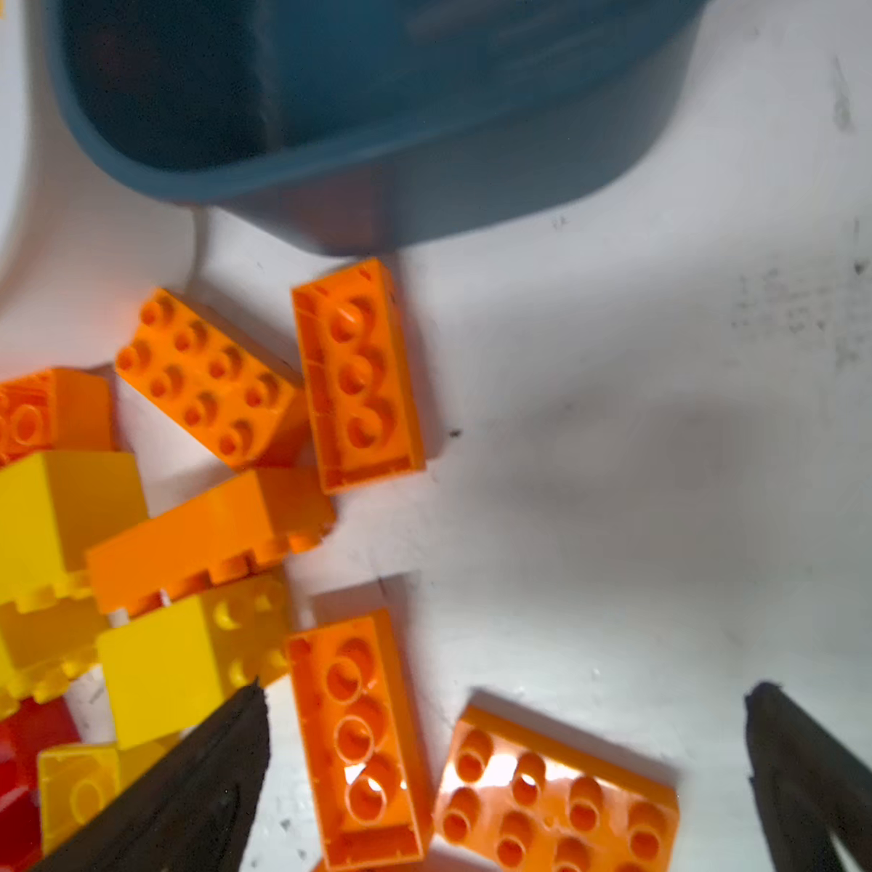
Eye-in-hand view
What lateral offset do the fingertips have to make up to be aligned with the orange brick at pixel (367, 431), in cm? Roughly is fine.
5 centimeters to the left
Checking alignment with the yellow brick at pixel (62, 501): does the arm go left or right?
Left
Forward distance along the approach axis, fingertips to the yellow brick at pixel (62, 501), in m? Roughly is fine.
0.07 meters
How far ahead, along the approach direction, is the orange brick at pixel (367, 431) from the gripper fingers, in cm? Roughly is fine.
8 centimeters
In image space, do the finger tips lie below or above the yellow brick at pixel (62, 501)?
Below
